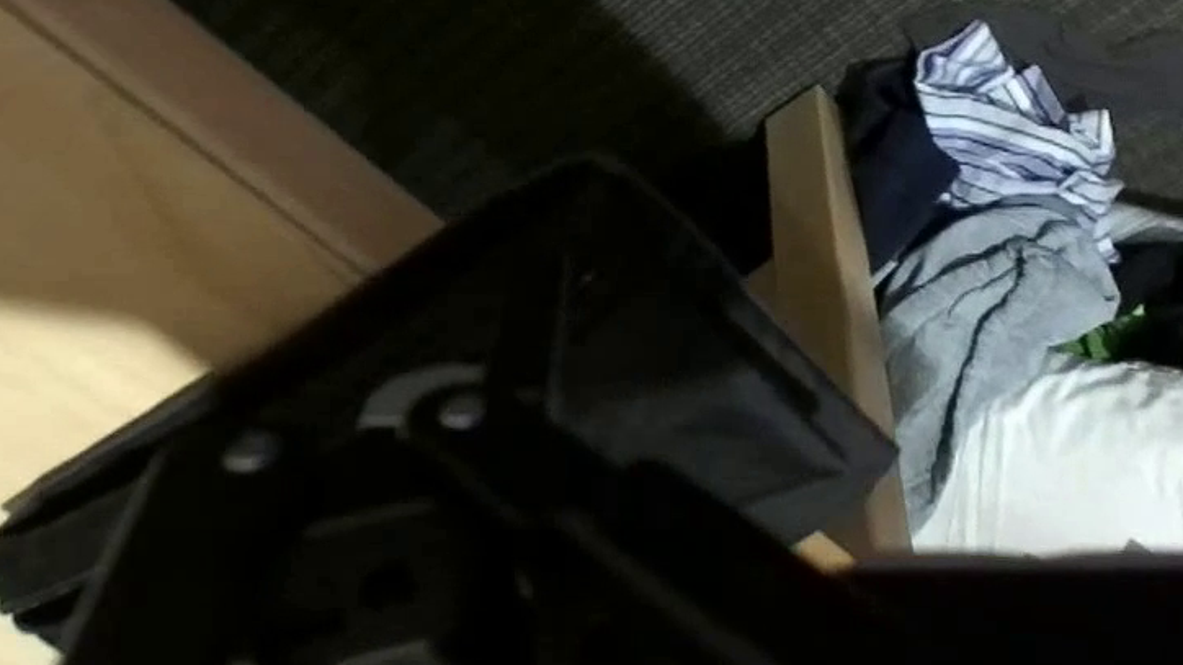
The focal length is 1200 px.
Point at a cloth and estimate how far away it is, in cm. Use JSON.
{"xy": [1030, 149], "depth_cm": 101.7}
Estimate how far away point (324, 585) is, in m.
0.111
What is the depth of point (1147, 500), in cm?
97.0
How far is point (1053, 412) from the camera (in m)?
1.016
